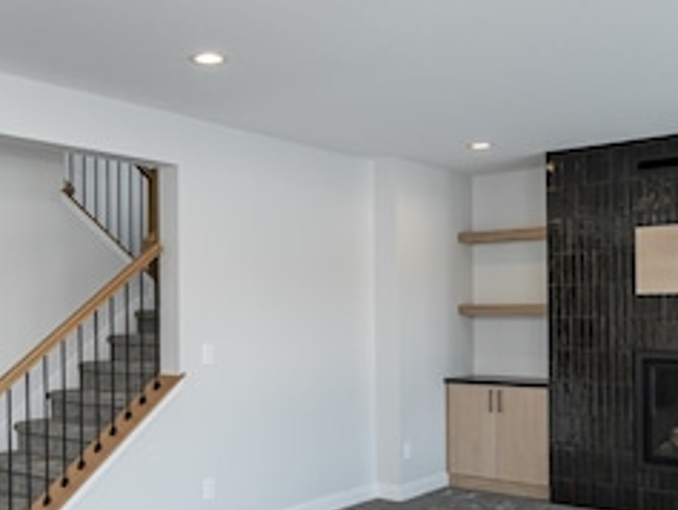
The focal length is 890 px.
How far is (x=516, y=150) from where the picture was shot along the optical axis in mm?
6667

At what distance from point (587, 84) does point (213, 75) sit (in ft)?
6.41

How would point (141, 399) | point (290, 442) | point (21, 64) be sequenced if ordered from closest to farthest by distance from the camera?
point (21, 64) < point (141, 399) < point (290, 442)

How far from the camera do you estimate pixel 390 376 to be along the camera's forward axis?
6780mm

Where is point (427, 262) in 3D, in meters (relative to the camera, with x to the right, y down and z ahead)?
(0.69, 0.07, 7.18)

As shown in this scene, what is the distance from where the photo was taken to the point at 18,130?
4.37 m

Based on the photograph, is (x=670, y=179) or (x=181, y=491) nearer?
(x=181, y=491)

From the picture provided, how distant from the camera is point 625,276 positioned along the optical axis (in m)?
6.47

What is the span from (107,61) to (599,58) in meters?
2.30

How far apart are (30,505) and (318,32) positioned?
2.81 metres

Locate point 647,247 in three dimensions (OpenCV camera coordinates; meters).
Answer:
(2.12, -0.03, 6.37)

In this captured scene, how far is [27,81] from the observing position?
4410mm

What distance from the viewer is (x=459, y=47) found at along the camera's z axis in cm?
410

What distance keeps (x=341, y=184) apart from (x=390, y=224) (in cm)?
50

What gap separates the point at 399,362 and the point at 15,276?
2.88 m

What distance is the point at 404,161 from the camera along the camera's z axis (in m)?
6.98

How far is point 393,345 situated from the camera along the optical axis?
267 inches

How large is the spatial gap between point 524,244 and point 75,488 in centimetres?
438

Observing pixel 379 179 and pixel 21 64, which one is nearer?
pixel 21 64

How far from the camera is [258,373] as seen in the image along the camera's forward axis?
582 centimetres

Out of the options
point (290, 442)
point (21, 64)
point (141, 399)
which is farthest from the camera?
point (290, 442)

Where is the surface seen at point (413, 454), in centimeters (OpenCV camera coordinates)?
(56, 155, 688)

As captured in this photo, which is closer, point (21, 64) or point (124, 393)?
point (21, 64)
